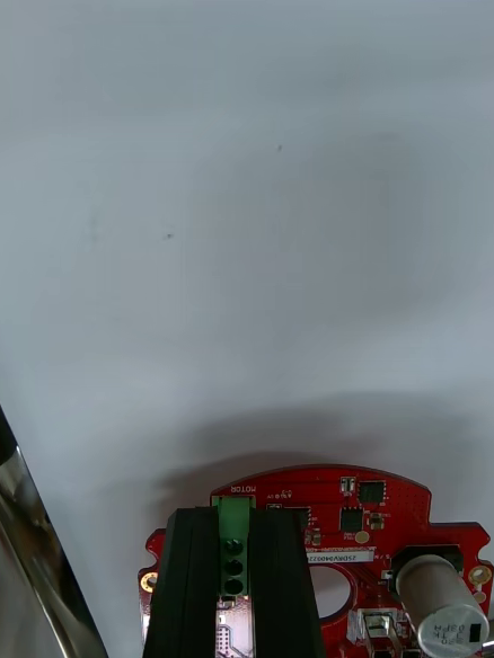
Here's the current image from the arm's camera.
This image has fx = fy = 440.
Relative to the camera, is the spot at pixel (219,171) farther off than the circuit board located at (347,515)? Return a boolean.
false

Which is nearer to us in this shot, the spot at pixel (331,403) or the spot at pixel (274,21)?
the spot at pixel (274,21)

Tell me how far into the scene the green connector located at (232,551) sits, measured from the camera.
about 0.097m

